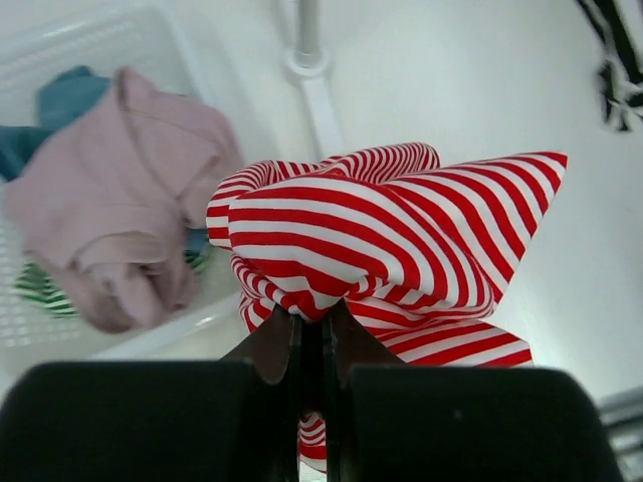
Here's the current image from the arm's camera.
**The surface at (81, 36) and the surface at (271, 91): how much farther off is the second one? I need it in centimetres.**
9.6 cm

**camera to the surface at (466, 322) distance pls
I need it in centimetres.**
14.8 cm

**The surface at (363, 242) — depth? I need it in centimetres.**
11.6 cm

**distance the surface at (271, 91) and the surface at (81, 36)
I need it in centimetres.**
21.2 cm

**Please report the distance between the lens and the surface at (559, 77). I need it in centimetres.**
50.2 cm

